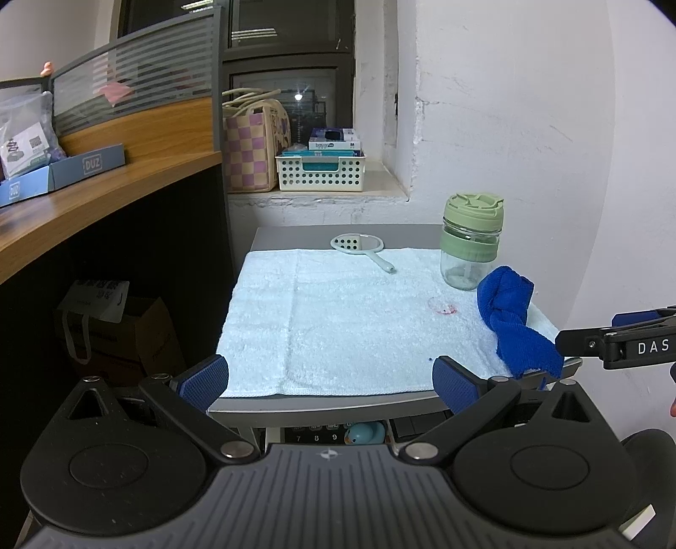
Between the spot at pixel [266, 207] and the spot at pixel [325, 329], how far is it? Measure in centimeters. 44.9 cm.
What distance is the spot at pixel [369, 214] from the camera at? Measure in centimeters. 70.6 cm.
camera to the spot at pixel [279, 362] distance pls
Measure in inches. 11.7 in.
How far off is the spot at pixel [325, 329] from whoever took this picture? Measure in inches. 13.6 in.
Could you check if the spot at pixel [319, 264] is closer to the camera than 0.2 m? Nope.
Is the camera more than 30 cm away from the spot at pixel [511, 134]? Yep.
